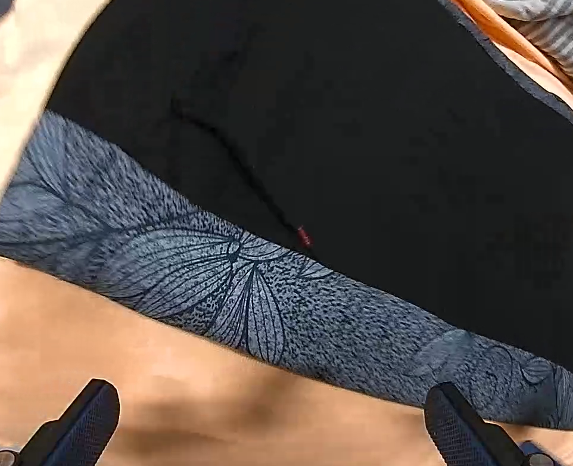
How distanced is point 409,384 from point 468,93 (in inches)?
8.74

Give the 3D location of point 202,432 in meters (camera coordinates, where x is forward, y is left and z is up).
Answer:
(0.165, 0.043, -0.100)

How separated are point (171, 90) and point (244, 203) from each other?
62 millimetres

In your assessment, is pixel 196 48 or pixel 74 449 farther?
pixel 196 48

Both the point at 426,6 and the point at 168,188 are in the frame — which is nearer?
the point at 168,188

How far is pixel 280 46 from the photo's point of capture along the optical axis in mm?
184

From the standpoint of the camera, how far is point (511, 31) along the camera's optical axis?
341mm

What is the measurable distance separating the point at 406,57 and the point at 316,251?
16.3cm

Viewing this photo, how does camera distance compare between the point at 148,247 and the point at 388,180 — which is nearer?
the point at 148,247

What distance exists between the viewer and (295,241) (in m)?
0.166

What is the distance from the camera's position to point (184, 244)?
0.146m

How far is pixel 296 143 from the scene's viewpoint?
0.569 ft

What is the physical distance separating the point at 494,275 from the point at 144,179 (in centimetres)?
21.4

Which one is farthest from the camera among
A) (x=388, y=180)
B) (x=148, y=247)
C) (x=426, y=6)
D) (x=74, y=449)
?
(x=426, y=6)

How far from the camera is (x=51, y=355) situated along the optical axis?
144 millimetres

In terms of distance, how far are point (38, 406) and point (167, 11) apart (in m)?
0.218

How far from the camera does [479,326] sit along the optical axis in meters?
0.205

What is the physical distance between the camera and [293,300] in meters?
0.160

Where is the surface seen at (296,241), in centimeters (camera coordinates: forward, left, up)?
(16.6, -0.4, -0.4)

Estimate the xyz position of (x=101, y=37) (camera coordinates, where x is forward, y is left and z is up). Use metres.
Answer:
(0.147, 0.088, 0.099)

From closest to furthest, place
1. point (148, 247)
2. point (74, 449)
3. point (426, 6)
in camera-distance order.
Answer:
point (74, 449) < point (148, 247) < point (426, 6)

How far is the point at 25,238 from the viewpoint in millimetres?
127
